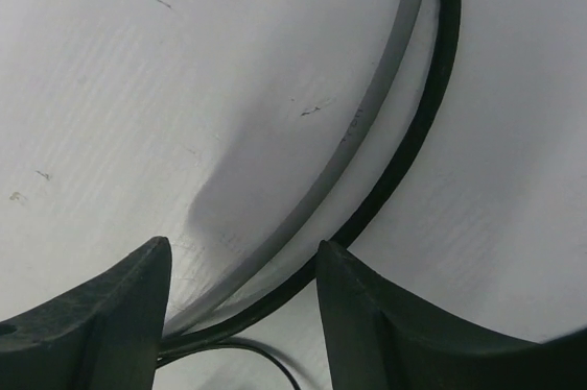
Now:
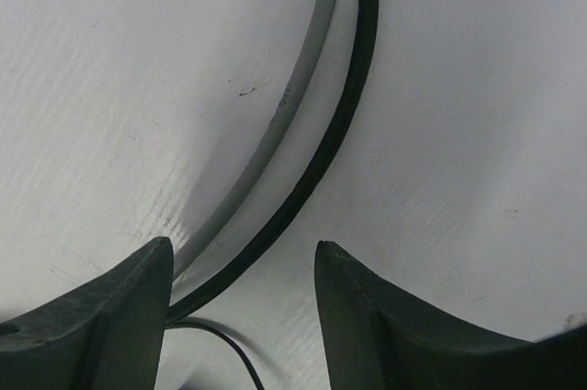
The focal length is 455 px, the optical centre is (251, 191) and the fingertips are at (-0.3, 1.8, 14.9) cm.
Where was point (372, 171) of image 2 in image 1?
[435, 196]
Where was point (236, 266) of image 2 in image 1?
[289, 287]
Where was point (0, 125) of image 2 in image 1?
[66, 134]
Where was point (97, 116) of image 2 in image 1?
[159, 129]
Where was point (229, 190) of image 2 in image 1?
[288, 210]
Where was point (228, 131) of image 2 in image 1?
[289, 150]
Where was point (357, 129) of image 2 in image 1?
[427, 153]
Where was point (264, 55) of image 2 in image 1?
[329, 75]
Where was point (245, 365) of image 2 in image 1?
[293, 386]
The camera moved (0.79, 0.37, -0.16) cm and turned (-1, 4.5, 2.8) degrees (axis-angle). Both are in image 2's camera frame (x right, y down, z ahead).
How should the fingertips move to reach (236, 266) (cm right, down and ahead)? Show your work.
Match in image 1: (289, 287)
Lens distortion: small
With the camera's turn undone = (289, 287) rotated by (1, -4.5, -2.8) degrees = (258, 277)
Disparity in x = 258 − 236 = 22 px
Pixels from centre = 258 − 251 = 7 px
Depth = (focal length × move right − pixels from centre × move ahead) ÷ disparity = (455 × 0.79 − 7 × (-0.16)) ÷ 22 = (359.45 − (-1.12)) ÷ 22 = 360.57 ÷ 22 = 16.4 cm
Right of the camera = (x − centre x) × depth ÷ focal length = (236 − 251) × 16.4 ÷ 455 = -0.5 cm
Down from the camera = (y − centre y) × depth ÷ focal length = (266 − 191) × 16.4 ÷ 455 = 2.7 cm
Offset = (right, down, depth) − fingertips = (-0.5, 2.7, 16.4) − (-0.3, 1.8, 14.9) = (-0.2, 0.9, 1.5) cm
If I closed now, would that point be between the fingertips? maybe
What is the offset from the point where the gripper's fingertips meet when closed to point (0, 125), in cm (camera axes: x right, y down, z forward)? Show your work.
Match in image 1: (66, 134)
Lens distortion: small, but the shift is too small to rely on once the turn is undone
Depth by eye ≈ 16.2 cm
Right of the camera = (x − centre x) × depth ÷ focal length = (0 − 251) × 16.2 ÷ 455 = -8.9 cm
Down from the camera = (y − centre y) × depth ÷ focal length = (125 − 191) × 16.2 ÷ 455 = -2.3 cm
Offset = (right, down, depth) − fingertips = (-8.9, -2.3, 16.2) − (-0.3, 1.8, 14.9) = (-8.6, -4.1, 1.3) cm
If I closed now, would that point be between the fingertips? no
